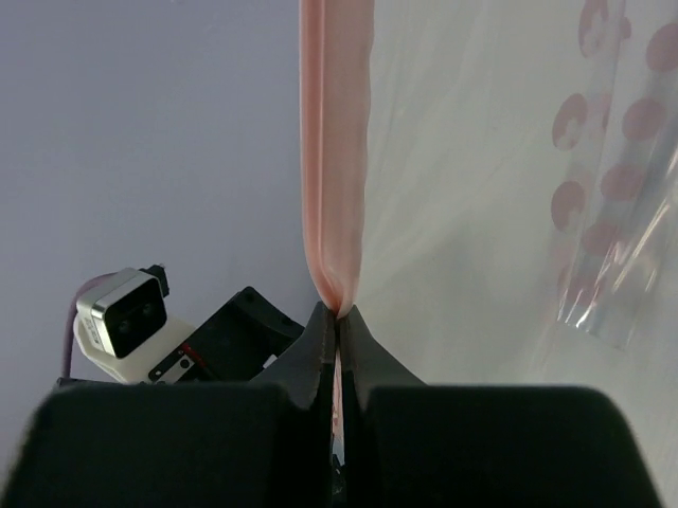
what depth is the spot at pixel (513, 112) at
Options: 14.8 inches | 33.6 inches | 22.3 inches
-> 14.8 inches
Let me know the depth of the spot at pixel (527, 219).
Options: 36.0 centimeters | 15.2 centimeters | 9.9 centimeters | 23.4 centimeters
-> 36.0 centimeters
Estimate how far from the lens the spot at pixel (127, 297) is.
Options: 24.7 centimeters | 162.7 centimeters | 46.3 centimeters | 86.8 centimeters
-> 24.7 centimeters
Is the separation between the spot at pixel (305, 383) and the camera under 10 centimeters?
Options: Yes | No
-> Yes
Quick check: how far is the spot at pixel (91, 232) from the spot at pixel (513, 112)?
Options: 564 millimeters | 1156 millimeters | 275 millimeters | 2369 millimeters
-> 564 millimeters
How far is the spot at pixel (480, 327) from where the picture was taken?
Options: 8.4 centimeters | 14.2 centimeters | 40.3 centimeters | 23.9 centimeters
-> 40.3 centimeters
